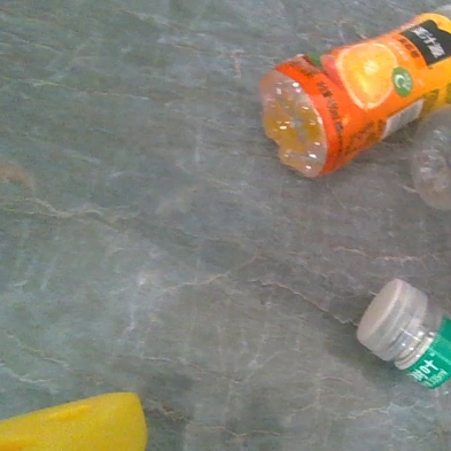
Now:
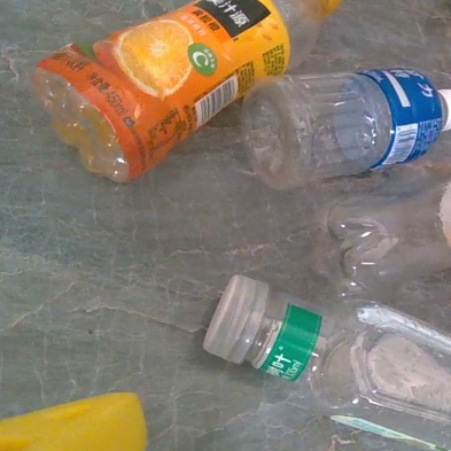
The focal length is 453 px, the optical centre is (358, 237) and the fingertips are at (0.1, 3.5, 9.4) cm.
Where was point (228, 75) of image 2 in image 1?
[417, 98]
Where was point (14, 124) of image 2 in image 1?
[231, 114]
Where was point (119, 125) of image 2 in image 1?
[329, 128]
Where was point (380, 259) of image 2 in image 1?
out of view
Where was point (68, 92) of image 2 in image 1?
[296, 94]
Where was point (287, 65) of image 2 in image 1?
out of view
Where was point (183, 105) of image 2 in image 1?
[378, 118]
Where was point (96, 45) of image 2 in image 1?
[323, 58]
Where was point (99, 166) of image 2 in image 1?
[292, 160]
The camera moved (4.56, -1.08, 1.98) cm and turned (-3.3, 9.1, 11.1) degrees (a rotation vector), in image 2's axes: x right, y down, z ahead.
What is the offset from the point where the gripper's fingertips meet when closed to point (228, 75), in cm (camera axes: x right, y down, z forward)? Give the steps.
Match in image 1: (417, 98)
Lens distortion: small
Without the rotation = (417, 98) rotated by (3.3, -9.1, -11.1) degrees = (315, 68)
Disparity in x = 315 − 228 = 87 px
Pixels from centre = 315 − 358 = -43 px
Depth = (focal length × move right − pixels from centre × move ahead) / disparity = (453 × 4.56 − (-43) × 1.98) / 87 = (2065.68 − (-85.14)) / 87 = 2150.82 / 87 = 24.7 cm
Right of the camera = (x − centre x) × depth / focal length = (228 − 358) × 24.7 / 453 = -7.1 cm
Down from the camera = (y − centre y) × depth / focal length = (75 − 237) × 24.7 / 453 = -8.8 cm
From the fingertips = (right, down, depth) − fingertips = (-7.1, -8.8, 24.7) − (0.1, 3.5, 9.4) = (-7.2, -12.3, 15.3) cm
Between the fingers? no
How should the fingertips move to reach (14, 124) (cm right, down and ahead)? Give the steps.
Match in image 1: (231, 114)
Lens distortion: small
Without the rotation = (231, 114) rotated by (3.3, -9.1, -11.1) degrees = (120, 113)
Disparity in x = 120 − 14 = 106 px
Pixels from centre = 120 − 358 = -238 px
Depth = (focal length × move right − pixels from centre × move ahead) / disparity = (453 × 4.56 − (-238) × 1.98) / 106 = (2065.68 − (-471.24)) / 106 = 2536.92 / 106 = 23.9 cm
Right of the camera ≈ -18.4 cm
Down from the camera ≈ -6.1 cm
From the fingertips = (right, down, depth) − fingertips = (-18.4, -6.1, 23.9) − (0.1, 3.5, 9.4) = (-18.5, -9.6, 14.5) cm
Between the fingers? no
